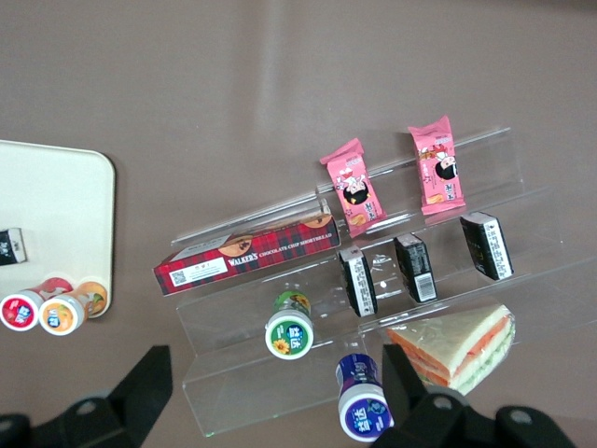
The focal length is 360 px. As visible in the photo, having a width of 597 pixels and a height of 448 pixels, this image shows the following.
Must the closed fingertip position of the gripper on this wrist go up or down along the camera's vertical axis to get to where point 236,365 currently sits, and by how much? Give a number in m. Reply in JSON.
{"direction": "down", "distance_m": 0.125}

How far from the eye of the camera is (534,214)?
549 millimetres

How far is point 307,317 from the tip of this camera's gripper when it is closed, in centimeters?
27.1

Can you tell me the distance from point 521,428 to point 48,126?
2.165 feet

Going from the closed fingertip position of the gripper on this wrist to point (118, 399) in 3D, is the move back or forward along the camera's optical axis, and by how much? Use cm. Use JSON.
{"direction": "back", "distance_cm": 4.9}

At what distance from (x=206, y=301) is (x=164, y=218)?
0.149m

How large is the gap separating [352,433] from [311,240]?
0.700 feet

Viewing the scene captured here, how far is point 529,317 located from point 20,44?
0.884m

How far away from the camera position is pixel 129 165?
0.547 m

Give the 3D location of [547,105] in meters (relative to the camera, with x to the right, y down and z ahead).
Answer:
(0.360, -0.175, 0.524)

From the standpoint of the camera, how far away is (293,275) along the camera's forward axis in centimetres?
53.9

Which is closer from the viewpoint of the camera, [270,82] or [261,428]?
[270,82]

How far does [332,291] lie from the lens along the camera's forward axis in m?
0.543

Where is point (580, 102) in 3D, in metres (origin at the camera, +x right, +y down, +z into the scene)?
(0.408, -0.179, 0.522)

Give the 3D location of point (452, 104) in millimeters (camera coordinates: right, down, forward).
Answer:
(221, -177, 525)

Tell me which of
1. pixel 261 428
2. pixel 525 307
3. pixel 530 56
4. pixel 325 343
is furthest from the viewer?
pixel 261 428

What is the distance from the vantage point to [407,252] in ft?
1.361

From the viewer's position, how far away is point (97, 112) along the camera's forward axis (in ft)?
1.754

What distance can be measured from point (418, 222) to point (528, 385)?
0.341 metres

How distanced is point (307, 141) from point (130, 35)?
299 mm

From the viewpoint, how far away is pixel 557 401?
600mm

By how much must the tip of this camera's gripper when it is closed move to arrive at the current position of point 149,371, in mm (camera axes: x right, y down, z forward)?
(-42, -3, -33)

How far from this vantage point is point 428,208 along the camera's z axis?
498 mm

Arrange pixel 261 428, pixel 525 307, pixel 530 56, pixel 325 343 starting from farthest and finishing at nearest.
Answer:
pixel 261 428, pixel 525 307, pixel 530 56, pixel 325 343

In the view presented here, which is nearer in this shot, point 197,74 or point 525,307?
point 197,74

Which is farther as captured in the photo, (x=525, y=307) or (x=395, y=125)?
(x=525, y=307)

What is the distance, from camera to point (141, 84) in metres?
0.527
